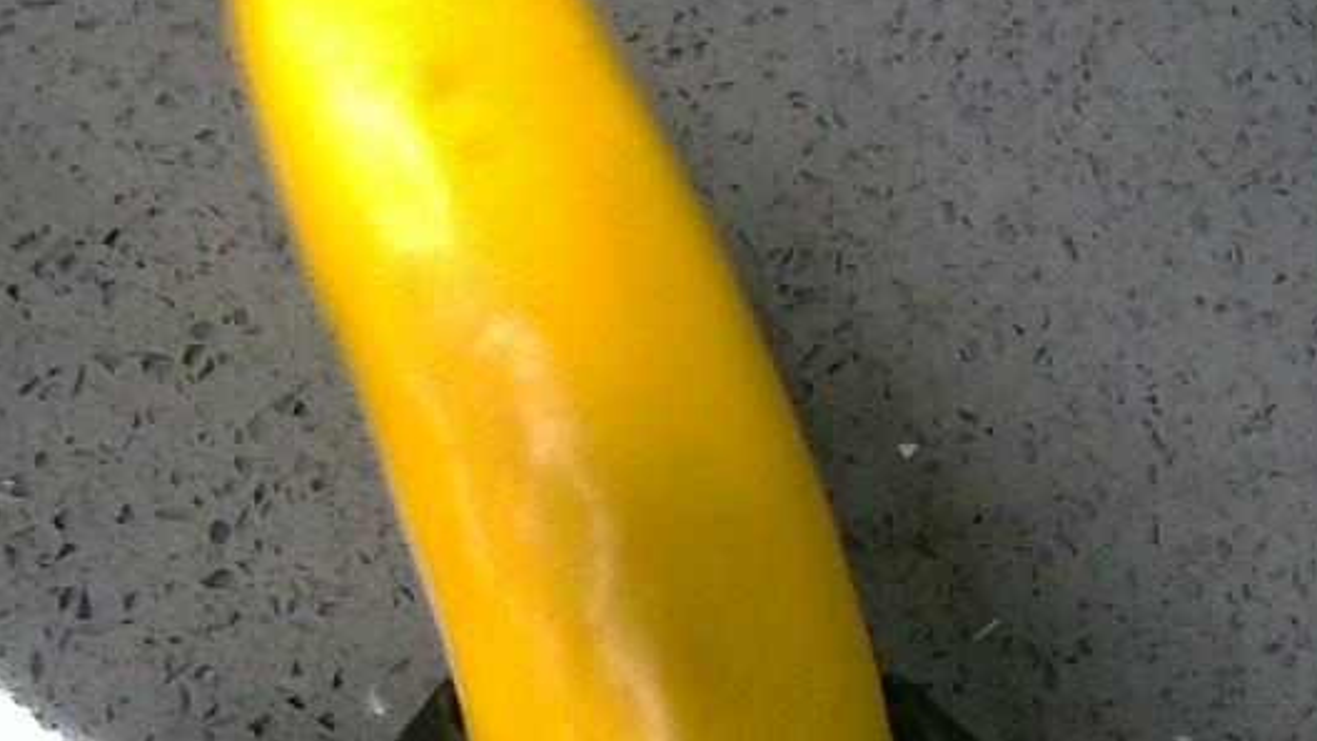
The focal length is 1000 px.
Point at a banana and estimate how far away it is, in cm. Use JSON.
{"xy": [612, 500], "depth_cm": 7.6}
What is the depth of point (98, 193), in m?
0.122
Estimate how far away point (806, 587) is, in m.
0.080
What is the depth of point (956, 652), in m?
0.124
